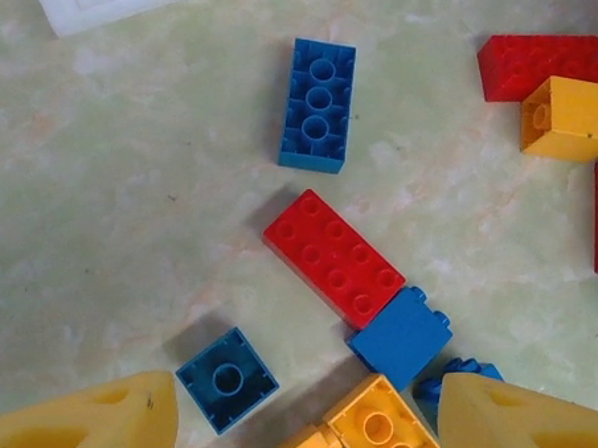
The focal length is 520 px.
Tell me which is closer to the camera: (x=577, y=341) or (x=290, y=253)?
(x=290, y=253)

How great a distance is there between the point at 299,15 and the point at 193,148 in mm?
100

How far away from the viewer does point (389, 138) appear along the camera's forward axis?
0.920ft

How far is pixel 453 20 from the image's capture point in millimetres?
302

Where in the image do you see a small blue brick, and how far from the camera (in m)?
(225, 379), 0.229 m

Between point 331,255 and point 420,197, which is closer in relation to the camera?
point 331,255

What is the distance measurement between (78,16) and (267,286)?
6.22 inches

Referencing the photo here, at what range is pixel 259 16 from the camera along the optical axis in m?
0.290

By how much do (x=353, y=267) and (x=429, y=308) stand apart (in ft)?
0.134

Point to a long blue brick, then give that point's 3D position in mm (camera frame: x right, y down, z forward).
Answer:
[318,105], at (10, -61, 265)

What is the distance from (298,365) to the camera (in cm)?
24.9

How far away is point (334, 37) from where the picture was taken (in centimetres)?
29.1

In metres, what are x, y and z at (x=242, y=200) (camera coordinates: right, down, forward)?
(-0.028, -0.012, 0.264)

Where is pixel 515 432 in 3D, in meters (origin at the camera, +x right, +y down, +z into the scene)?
(0.028, 0.027, 0.069)

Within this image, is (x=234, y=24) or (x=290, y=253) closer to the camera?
(x=290, y=253)

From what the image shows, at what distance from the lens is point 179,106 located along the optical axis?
0.272 metres

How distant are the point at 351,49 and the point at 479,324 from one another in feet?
0.506

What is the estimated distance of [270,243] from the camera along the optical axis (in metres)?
0.248

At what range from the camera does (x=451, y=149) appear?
0.282 meters

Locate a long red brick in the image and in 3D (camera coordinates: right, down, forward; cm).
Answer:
(335, 258), at (1.7, 1.6, 24.2)
